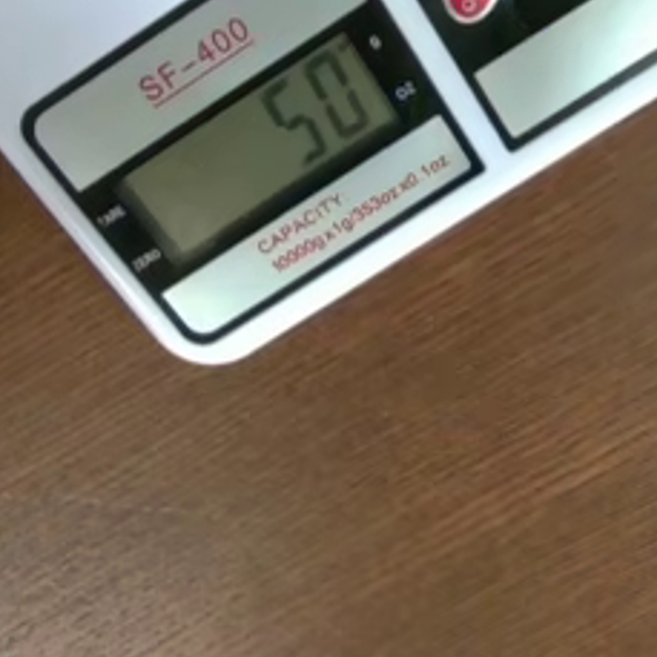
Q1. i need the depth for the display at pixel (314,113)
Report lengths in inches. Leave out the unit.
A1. 6.9

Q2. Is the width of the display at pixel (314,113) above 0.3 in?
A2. yes

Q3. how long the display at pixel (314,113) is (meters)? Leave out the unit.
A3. 0.051

